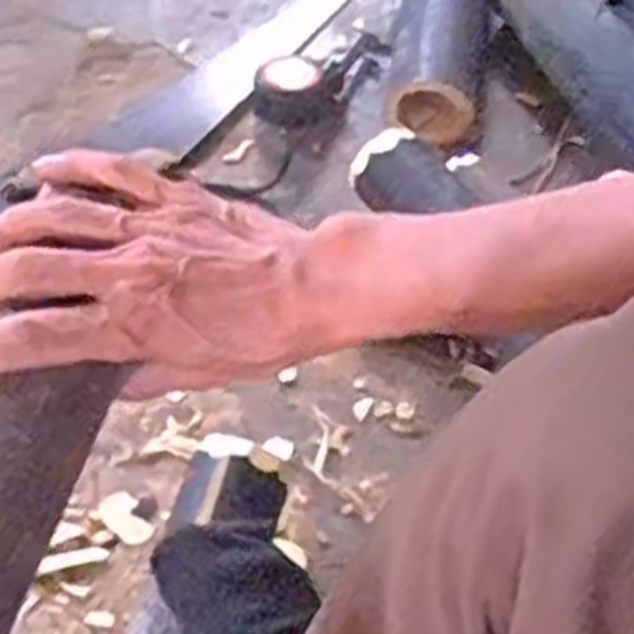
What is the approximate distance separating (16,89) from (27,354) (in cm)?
70.1

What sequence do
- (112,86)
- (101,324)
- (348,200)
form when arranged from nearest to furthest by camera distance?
(101,324)
(348,200)
(112,86)

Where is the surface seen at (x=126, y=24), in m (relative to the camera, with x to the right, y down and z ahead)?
(-0.202, -0.310, 1.147)

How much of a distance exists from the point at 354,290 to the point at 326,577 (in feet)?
1.262

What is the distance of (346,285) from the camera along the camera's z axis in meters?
0.444

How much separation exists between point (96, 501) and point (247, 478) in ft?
0.530

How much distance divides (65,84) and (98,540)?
49.8 centimetres

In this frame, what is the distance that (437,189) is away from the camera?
873 millimetres

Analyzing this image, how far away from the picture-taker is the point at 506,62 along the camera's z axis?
1033 mm

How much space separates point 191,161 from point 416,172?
24.0 cm

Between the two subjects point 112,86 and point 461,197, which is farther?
point 112,86

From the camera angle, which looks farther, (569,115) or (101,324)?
(569,115)

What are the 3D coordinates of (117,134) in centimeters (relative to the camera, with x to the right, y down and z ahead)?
(-20.0, -18.3, 109.4)

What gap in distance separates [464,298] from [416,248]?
0.110 feet

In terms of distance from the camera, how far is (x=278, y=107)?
0.986 metres

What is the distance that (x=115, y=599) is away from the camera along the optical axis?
2.499ft

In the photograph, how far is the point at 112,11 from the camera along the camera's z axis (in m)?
1.156

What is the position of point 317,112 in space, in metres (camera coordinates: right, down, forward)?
(0.000, -0.188, 0.995)

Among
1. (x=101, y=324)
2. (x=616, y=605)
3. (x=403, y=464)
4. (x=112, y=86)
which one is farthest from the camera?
(x=112, y=86)

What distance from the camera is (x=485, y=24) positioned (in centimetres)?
104.3

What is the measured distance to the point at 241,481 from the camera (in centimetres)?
69.3

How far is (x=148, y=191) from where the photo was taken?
1.552 ft

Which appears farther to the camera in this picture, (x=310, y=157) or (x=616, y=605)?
(x=310, y=157)
